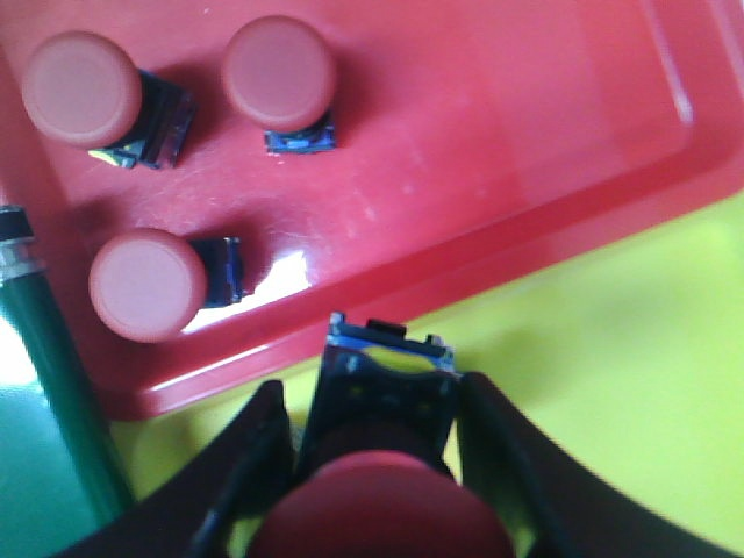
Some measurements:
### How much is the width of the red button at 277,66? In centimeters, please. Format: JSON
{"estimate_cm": 3.9}

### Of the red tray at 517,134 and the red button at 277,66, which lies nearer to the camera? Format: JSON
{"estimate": "red button"}

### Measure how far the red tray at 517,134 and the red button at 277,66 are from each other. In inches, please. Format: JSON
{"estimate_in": 5.0}

